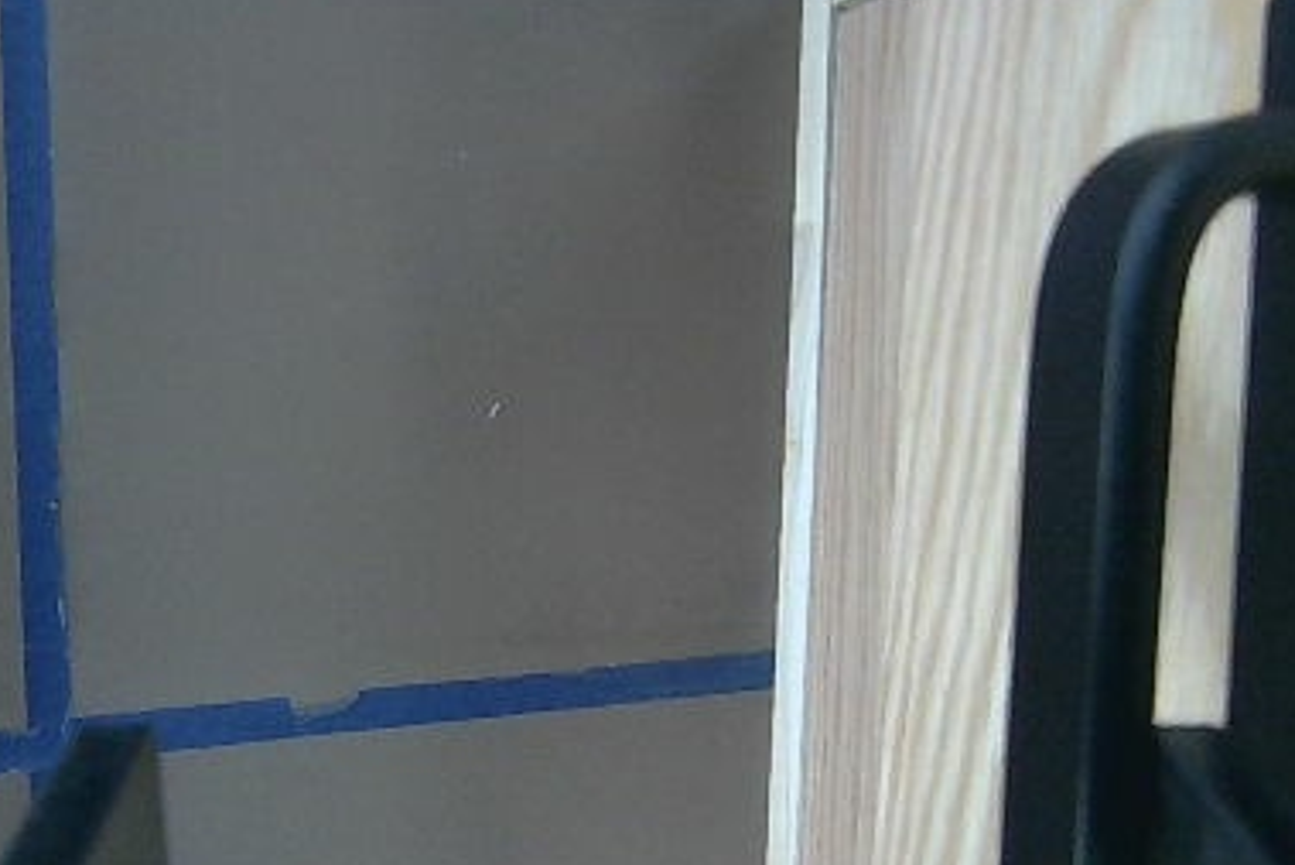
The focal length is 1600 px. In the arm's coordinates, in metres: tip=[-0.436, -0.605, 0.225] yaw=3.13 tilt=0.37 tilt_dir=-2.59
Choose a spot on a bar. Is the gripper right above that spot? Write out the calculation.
Bar: at (1078, 770)
Going straight down, the gripper lands at: (303, 543)
Offset right in the picture ≈ 0.028 m
Offset up in the picture ≈ 0.005 m, ignoring height (the point only appears below the landing spot because of the viewpoint)
Picture right, in the arm's axes = (cos(yaw), sin(yaw)) = (cos(3.13), sin(3.13)) = (-1.000, 0.012)
Picture up, in the arm's axes = (-sin(yaw), cos(yaw)) = (-0.012, -1.000)
Move = offset right * picture right + offset up * picture up = 0.028 * (-1.000, 0.012) + 0.005 * (-0.012, -1.000) = (-0.028, -0.005) m
Goal = tip + move = (-0.436, -0.605) + (-0.028, -0.005) = (-0.464, -0.610) m
Distance to move = sqrt((-0.028)^2 + (-0.005)^2) = 0.028 m
Lined up (within 0.02 m)? 0.028 >= 0.02, so no
